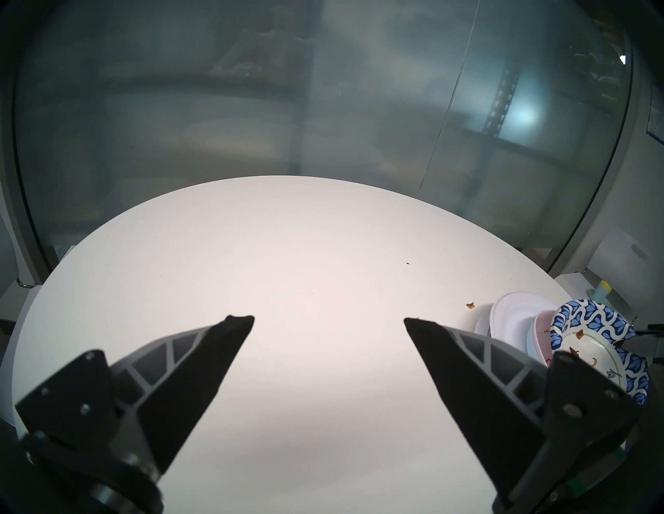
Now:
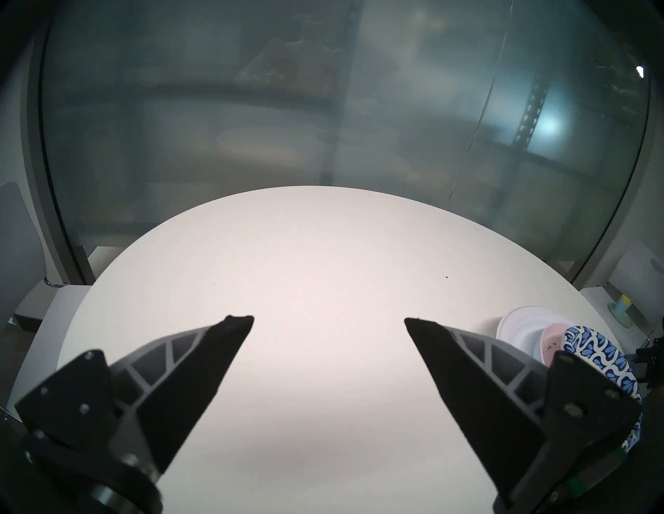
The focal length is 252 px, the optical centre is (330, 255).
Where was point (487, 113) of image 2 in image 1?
[457, 99]
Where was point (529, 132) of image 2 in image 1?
[501, 118]
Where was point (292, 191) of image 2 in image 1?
[263, 180]
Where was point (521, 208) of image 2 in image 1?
[495, 196]
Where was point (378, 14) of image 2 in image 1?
[346, 4]
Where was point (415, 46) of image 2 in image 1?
[385, 35]
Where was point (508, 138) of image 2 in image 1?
[479, 125]
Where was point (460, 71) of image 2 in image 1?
[430, 60]
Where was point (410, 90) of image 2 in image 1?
[380, 79]
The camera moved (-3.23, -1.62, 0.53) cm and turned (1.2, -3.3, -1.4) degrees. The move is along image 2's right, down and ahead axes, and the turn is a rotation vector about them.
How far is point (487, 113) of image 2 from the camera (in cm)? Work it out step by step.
Match in image 1: (457, 99)
Lens distortion: too large to triangulate
Depth ≈ 73.8 cm
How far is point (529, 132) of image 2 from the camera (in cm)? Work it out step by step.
Match in image 1: (501, 118)
Lens distortion: too large to triangulate
Depth ≈ 79.4 cm
